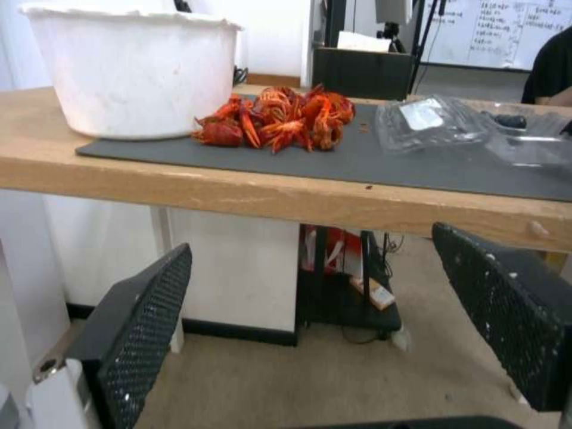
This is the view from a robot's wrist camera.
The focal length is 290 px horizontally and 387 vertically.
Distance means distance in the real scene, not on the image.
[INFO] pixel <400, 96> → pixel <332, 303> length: 74.3 centimetres.
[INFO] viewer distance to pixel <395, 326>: 117.2 centimetres.
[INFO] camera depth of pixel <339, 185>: 23.9 centimetres.
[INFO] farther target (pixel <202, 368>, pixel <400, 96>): Pixel <202, 368>.
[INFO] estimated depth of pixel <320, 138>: 30.4 centimetres.
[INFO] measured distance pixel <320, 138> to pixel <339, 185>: 7.8 centimetres.
